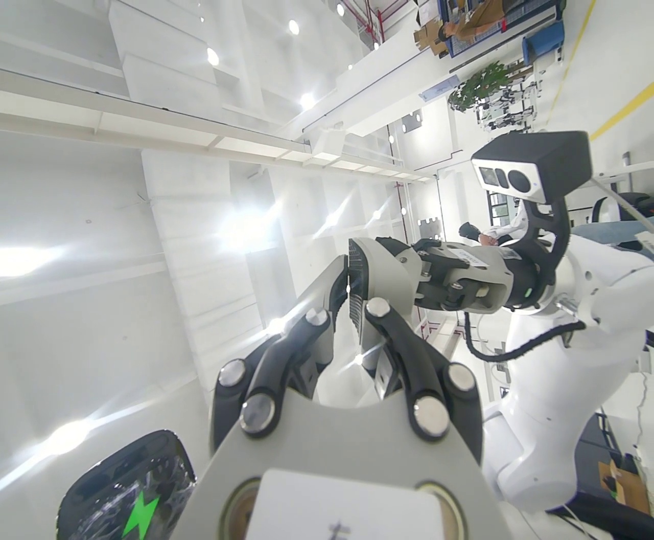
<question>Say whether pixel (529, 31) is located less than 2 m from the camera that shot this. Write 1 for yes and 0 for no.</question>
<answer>0</answer>
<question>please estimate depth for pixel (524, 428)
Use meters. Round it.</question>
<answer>0.3 m</answer>
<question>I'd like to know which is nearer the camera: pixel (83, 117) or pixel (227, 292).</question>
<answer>Pixel (83, 117)</answer>
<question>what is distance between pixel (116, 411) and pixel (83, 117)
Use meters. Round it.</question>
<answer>4.1 m</answer>
